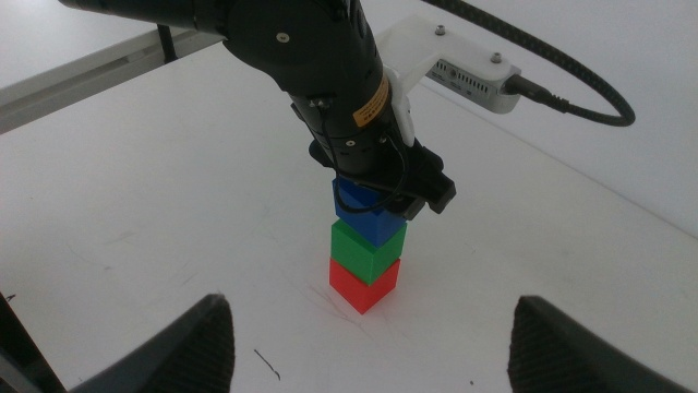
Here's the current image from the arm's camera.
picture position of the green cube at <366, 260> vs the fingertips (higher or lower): Higher.
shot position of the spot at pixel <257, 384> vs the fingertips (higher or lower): Lower.
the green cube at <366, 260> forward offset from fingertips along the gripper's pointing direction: 29 cm.
